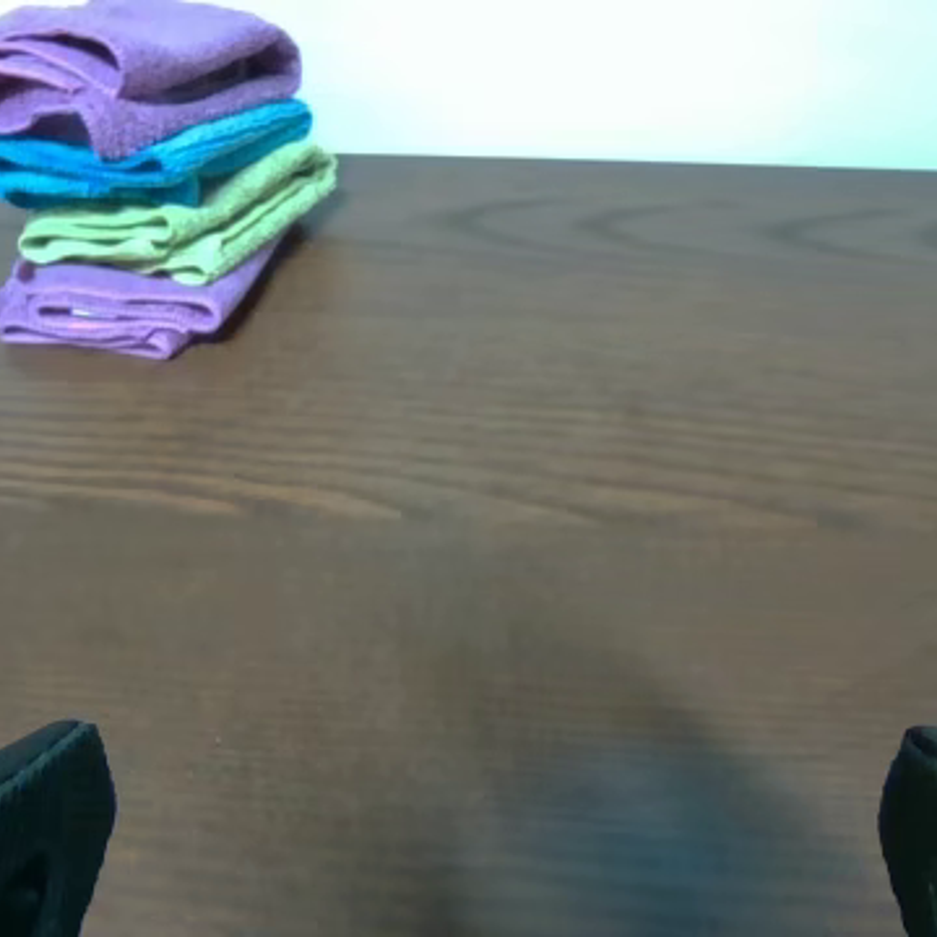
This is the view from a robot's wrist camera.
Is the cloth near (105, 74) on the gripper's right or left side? left
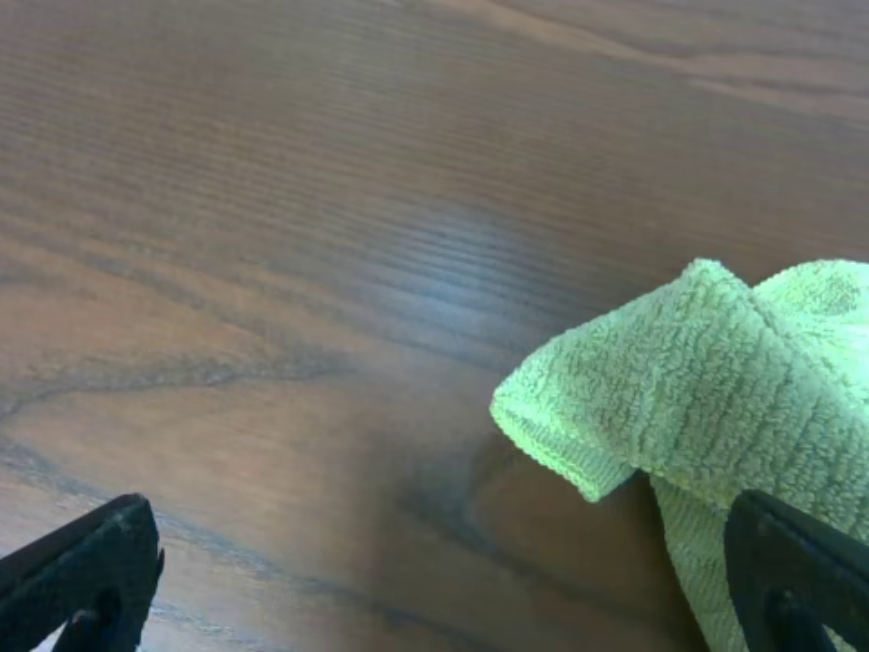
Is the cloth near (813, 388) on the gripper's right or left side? right
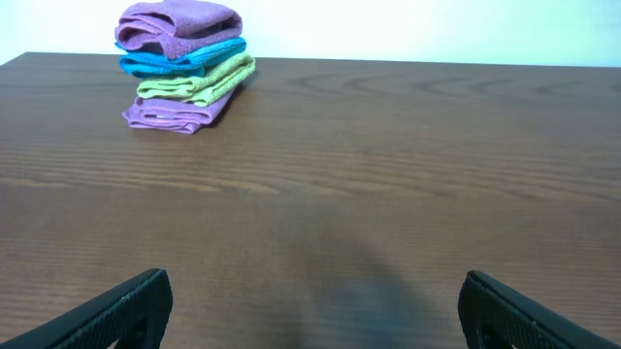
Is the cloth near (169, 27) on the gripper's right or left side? left
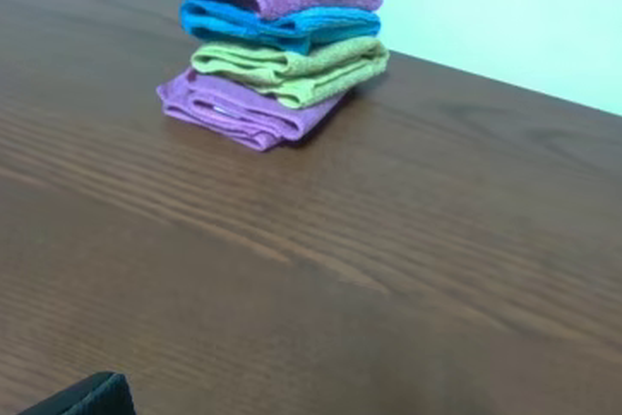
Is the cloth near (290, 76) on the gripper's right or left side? left
